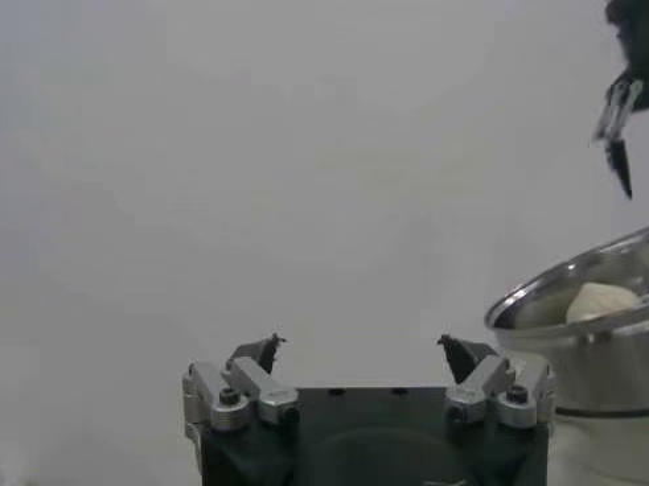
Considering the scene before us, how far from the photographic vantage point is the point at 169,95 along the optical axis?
2.157 feet

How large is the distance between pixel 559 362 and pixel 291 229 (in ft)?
1.405

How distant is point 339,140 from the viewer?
668 millimetres

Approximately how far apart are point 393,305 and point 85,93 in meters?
0.561

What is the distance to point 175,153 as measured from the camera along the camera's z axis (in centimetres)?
65.9

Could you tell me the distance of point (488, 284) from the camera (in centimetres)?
67.0

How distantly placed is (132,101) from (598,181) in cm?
73.1

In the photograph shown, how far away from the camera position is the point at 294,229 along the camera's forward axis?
665 mm

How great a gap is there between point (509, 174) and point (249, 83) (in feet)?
1.399

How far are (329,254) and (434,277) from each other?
16.6 cm

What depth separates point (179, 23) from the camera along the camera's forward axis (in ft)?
2.147

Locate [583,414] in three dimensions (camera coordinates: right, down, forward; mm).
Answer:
(194, 128, 316)

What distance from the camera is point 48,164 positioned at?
2.141 feet

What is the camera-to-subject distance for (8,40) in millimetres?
645

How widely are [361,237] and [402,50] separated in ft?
0.970

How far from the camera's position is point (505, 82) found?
67.6 cm

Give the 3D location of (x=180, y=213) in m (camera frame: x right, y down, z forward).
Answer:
(-0.216, -0.045, 0.660)

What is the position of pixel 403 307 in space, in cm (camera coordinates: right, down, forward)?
(12.3, 9.9, 66.7)
